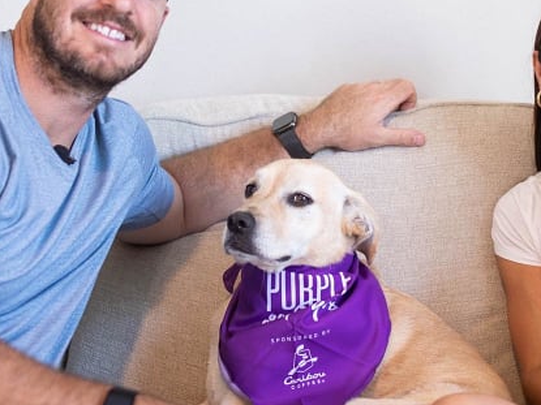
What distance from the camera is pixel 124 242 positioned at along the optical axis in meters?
2.30

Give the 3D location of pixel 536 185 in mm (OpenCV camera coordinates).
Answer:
(556, -36, 2093)

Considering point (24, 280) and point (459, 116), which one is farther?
point (459, 116)

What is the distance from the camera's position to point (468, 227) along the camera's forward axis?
218cm

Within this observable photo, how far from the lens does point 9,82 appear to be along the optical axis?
5.83 feet

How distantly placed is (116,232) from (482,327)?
31.0 inches

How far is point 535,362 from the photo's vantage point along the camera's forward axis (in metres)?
1.94

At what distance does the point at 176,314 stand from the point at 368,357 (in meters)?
0.50

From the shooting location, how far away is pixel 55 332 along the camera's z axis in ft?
6.03

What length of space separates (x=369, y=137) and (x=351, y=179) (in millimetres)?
99

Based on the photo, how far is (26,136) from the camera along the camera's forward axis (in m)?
1.76

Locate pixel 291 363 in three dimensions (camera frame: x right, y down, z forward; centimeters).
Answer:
(4, 30, 187)

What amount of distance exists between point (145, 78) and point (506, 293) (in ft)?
3.90

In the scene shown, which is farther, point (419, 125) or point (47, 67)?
point (419, 125)

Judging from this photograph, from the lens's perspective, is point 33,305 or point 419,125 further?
point 419,125

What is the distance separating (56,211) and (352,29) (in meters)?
1.14

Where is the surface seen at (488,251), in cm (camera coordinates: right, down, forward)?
(47, 11, 216)

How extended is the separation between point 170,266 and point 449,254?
0.61 m

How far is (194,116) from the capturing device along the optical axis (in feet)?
7.73

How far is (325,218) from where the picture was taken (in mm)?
1994

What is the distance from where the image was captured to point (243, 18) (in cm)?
271
